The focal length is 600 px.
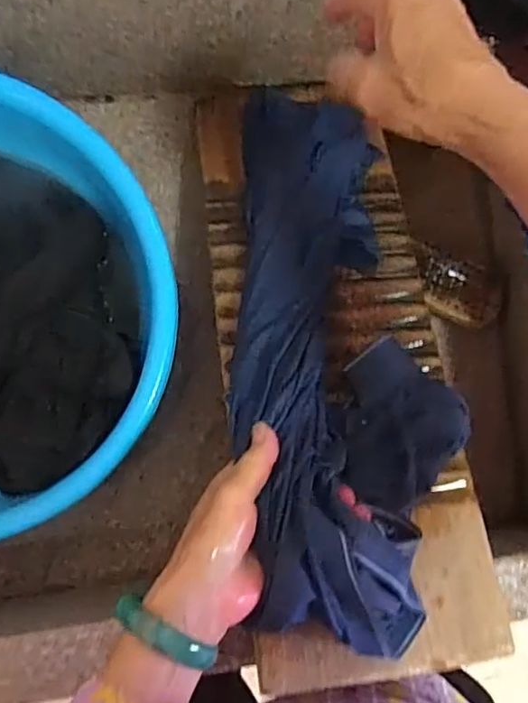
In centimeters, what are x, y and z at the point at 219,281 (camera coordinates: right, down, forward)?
(-3.5, -5.4, 50.9)

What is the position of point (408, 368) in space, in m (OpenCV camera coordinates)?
(0.108, 0.015, 0.435)

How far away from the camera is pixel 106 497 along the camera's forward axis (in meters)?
0.570

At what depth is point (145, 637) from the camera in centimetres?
30.3

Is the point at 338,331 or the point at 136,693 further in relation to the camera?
the point at 338,331

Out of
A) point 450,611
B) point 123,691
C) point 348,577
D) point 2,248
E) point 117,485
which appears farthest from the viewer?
point 117,485

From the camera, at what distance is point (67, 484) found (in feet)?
1.512

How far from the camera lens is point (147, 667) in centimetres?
29.9

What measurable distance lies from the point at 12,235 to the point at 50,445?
6.38 inches

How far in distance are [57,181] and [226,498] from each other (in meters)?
0.326

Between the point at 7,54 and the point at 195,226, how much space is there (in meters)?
0.195

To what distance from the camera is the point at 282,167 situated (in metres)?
0.510

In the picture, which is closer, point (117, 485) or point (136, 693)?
point (136, 693)

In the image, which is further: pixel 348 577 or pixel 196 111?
pixel 196 111

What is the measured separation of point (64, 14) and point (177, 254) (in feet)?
0.658

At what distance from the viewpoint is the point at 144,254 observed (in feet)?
1.566

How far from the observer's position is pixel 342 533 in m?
0.332

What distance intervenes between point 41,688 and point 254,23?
0.523 metres

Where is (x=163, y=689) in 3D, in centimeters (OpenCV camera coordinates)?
(-5.3, 18.0, 30.0)

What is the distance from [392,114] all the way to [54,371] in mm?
320

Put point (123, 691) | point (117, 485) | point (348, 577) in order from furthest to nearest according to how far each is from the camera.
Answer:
point (117, 485)
point (348, 577)
point (123, 691)

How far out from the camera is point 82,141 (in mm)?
480

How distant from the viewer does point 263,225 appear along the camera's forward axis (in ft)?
1.633
